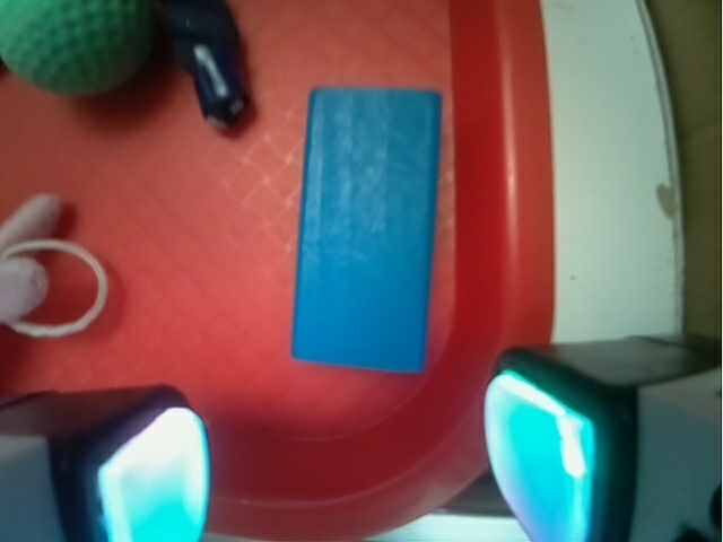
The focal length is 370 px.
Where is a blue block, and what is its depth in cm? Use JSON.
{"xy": [373, 140], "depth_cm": 8.4}
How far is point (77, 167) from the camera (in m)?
0.10
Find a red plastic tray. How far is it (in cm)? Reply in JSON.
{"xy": [328, 452], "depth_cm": 9.8}
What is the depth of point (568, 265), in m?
0.09
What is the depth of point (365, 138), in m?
0.08
